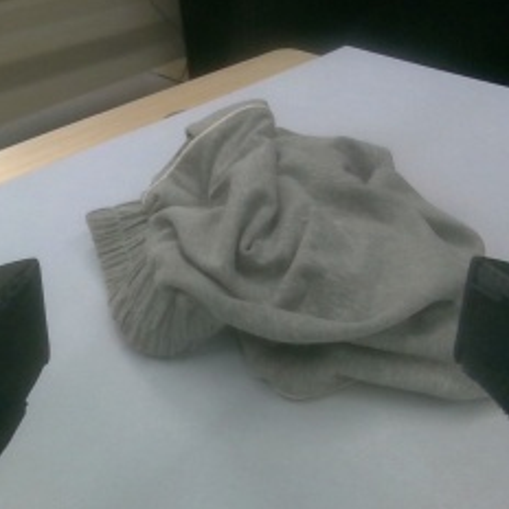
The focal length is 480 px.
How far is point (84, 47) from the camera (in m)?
1.529
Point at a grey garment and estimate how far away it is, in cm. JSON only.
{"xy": [286, 244], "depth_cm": 21.9}
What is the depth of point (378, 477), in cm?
19.5
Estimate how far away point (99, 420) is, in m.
0.222
